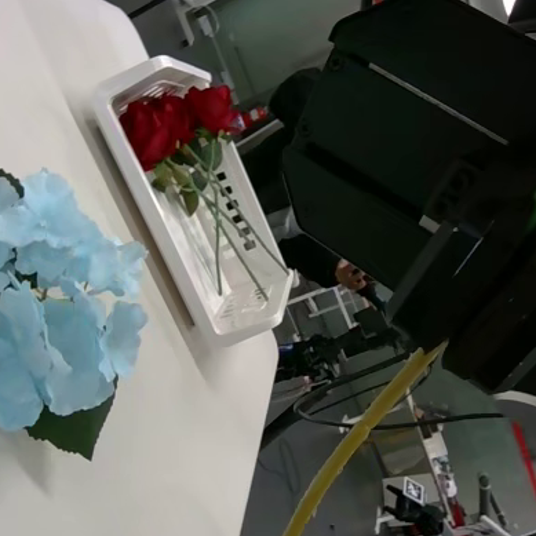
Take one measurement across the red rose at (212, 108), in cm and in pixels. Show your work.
True size: about 5.5 cm
Edges: (193, 115), (230, 103)
Size in the image = sqrt((230 - 193)^2 + (115 - 103)^2) = 39 px
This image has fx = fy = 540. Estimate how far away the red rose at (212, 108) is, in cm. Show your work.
Depth = focal length * true size / size in the image = 540 * 5.5 / 39 = 76.2 cm
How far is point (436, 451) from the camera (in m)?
5.517
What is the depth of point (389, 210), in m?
0.139
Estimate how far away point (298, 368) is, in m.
1.298
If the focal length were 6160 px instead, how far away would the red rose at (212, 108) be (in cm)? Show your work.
Depth = focal length * true size / size in the image = 6160 * 5.5 / 39 = 868.7 cm
